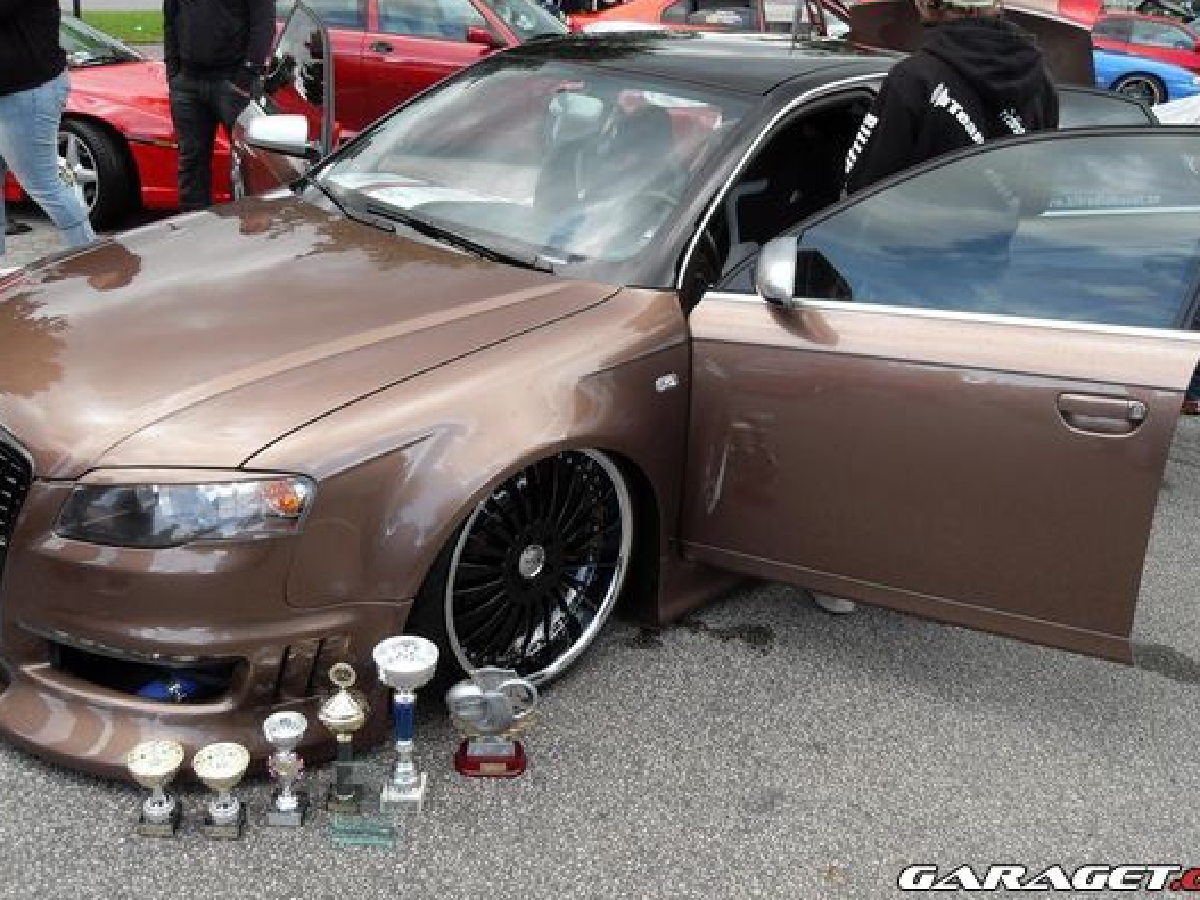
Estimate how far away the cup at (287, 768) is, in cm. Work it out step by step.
Opposite edges: (285, 709), (284, 826)
True size ≈ 22.0 cm
Size in the image = √((285 − 284)² + (826 − 709)²) = 117 px
Focal length ≈ 1180 px
Distance from the camera = focal length × true size / size in the image = 1180 × 22.0 / 117 = 221.9 cm
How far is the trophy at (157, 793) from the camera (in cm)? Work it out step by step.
Opposite edges: (157, 738), (151, 835)
True size ≈ 18.2 cm
Size in the image = √((157 − 151)² + (835 − 738)²) = 97 px
Distance from the camera = focal length × true size / size in the image = 1180 × 18.2 / 97 = 221.4 cm
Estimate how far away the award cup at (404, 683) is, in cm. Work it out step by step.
Opposite edges: (405, 635), (405, 809)
True size ≈ 33.2 cm
Size in the image = 809 − 635 = 174 px
Distance from the camera = focal length × true size / size in the image = 1180 × 33.2 / 174 = 225.1 cm
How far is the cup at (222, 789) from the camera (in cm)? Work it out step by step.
Opposite edges: (222, 741), (214, 838)
True size ≈ 17.9 cm
Size in the image = √((222 − 214)² + (838 − 741)²) = 97 px
Distance from the camera = focal length × true size / size in the image = 1180 × 17.9 / 97 = 217.8 cm
